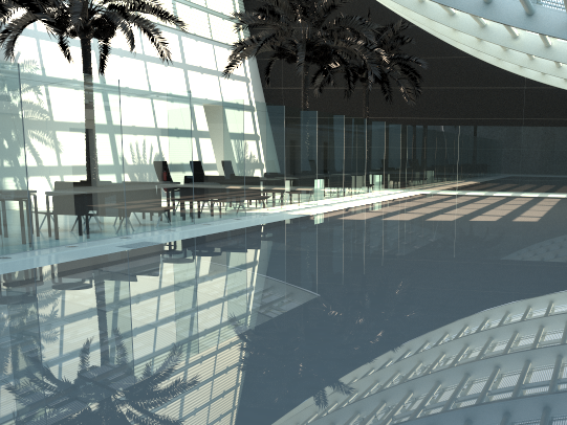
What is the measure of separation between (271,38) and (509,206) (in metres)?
8.75

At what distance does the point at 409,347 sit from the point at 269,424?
2.44 m

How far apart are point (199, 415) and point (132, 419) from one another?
39 cm

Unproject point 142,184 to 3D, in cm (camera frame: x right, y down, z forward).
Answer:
(-256, -46, 1743)

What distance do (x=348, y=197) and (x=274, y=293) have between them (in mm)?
20686

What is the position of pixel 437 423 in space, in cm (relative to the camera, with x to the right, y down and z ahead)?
(89, 121, 518)

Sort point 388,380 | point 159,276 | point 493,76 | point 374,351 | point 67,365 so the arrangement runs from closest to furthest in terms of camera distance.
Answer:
point 388,380, point 67,365, point 374,351, point 159,276, point 493,76

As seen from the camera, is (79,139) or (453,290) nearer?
(453,290)

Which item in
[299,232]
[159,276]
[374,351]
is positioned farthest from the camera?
[299,232]

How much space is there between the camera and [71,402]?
225 inches

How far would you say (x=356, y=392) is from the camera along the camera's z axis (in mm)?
5922

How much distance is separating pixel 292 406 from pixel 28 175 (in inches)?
375

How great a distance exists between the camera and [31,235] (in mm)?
14195

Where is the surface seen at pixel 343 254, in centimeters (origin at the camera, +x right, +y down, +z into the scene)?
(92, 65, 1433)

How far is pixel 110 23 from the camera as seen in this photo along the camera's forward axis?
23.9 meters

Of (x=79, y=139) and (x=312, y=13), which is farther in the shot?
(x=312, y=13)

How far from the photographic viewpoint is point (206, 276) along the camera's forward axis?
1167 centimetres

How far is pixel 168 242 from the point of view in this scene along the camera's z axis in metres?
16.2

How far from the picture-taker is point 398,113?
40669 mm

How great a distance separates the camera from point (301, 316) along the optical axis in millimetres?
8795

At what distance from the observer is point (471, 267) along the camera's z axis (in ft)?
42.0

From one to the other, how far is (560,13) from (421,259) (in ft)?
29.7

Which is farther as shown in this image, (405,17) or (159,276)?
(405,17)
